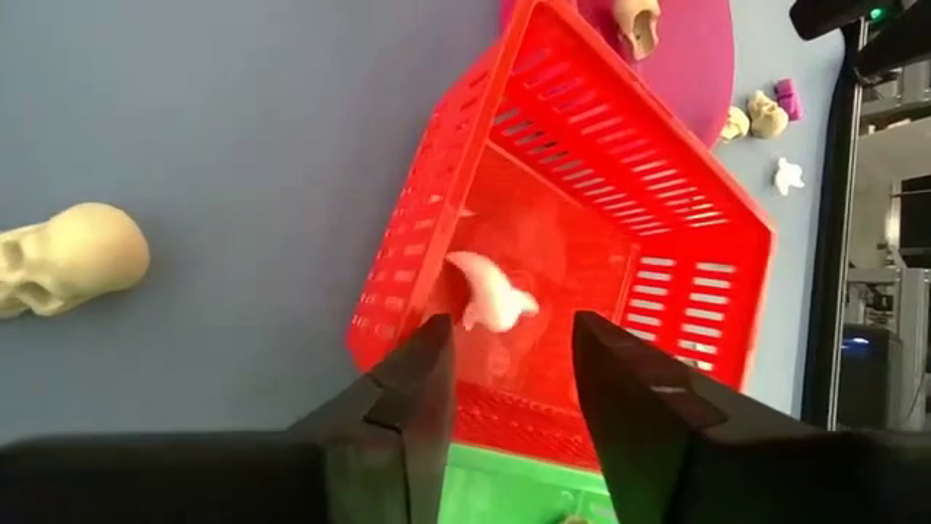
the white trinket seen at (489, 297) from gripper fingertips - 51 mm
